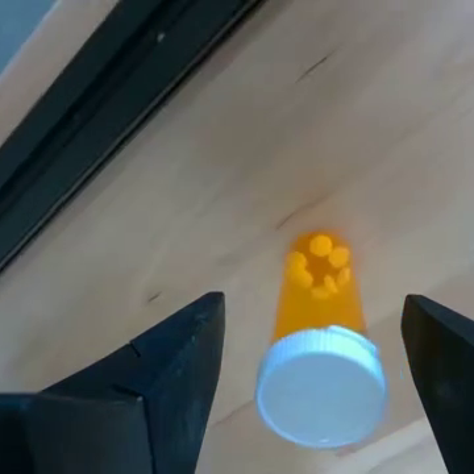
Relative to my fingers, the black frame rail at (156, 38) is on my left.
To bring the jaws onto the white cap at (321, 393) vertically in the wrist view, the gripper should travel 0.2 inches down.
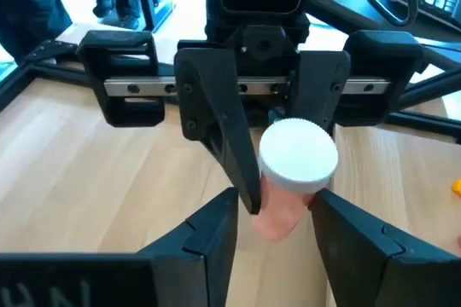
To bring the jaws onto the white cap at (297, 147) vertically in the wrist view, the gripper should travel 1.0 inches up.
